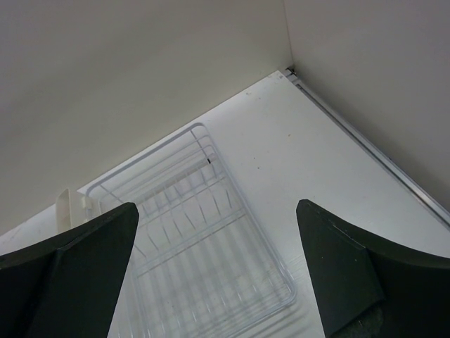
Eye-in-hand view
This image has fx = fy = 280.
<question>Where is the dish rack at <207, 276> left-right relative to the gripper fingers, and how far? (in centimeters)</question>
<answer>Left: 3.2 cm.</answer>
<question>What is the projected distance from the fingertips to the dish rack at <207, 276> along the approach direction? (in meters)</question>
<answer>0.109 m.</answer>
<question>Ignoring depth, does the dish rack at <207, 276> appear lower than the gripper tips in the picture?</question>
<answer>Yes.</answer>
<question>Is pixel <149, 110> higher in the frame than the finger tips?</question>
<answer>Yes.</answer>
